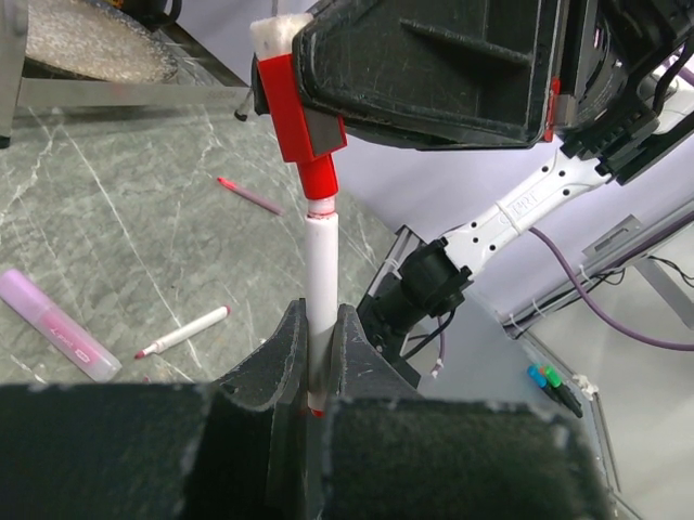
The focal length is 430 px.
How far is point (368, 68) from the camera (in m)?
0.099
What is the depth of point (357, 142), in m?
0.819
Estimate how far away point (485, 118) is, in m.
0.126
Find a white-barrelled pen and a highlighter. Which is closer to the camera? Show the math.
White-barrelled pen: pixel (215, 316), depth ~ 44.1 cm
Highlighter: pixel (20, 293), depth ~ 32.9 cm
Compare the depths: 32.9 < 44.1
Answer: highlighter
